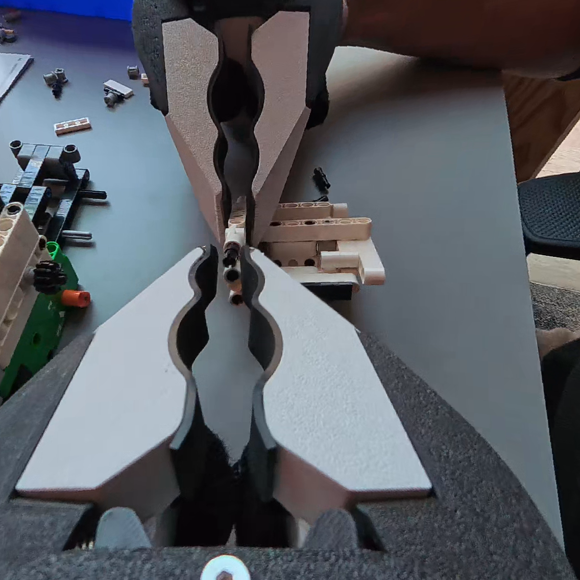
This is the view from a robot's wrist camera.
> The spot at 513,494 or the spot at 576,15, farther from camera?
The spot at 576,15
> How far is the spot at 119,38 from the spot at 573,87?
0.698 meters
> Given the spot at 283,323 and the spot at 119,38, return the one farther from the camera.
The spot at 119,38
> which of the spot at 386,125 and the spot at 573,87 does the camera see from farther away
The spot at 573,87
